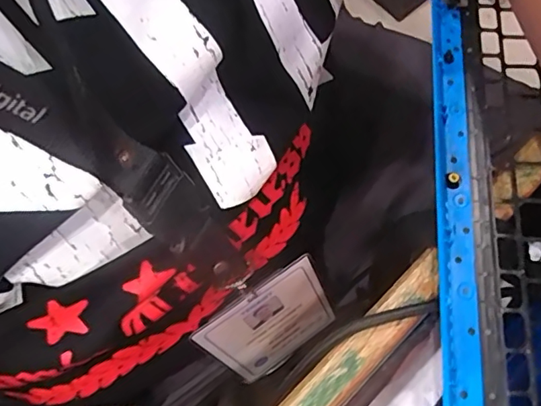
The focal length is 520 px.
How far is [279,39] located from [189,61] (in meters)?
0.050

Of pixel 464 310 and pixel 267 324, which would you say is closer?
pixel 464 310

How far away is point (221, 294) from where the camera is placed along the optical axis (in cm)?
34.4

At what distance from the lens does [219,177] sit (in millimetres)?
294

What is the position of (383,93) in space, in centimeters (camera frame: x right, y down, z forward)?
(9.8, -9.5, 43.8)

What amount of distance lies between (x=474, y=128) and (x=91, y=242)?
206 millimetres

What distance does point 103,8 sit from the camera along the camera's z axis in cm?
21.4

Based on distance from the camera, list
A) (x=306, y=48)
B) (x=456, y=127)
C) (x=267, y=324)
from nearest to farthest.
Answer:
1. (x=456, y=127)
2. (x=306, y=48)
3. (x=267, y=324)

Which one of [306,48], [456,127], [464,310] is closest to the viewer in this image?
[464,310]

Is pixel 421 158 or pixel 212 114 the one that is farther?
pixel 421 158

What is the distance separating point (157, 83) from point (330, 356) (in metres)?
0.144

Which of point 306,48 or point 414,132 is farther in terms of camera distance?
point 414,132

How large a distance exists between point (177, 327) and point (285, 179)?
0.116 meters

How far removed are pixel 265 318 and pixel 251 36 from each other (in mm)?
213

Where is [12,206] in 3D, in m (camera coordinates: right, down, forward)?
(-0.110, 0.001, 0.243)

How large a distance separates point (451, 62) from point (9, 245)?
22.6cm

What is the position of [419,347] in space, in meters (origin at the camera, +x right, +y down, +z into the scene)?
(0.084, 0.082, 0.282)

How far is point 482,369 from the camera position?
19.7 centimetres

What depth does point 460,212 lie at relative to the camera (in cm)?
22.4

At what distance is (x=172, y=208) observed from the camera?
10.61 inches

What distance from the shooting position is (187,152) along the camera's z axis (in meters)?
0.292

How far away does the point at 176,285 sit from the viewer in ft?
1.021

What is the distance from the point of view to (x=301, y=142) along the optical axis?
341 mm
